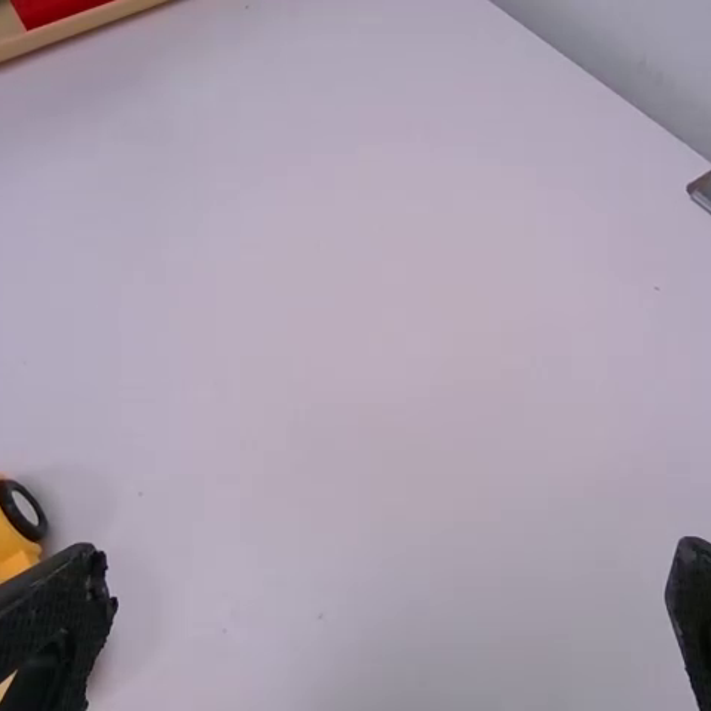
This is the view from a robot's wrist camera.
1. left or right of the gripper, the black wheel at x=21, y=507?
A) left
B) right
A
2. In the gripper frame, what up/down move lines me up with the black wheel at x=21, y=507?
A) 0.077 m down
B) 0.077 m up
A
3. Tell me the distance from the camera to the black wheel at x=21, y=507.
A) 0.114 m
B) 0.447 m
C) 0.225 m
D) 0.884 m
C
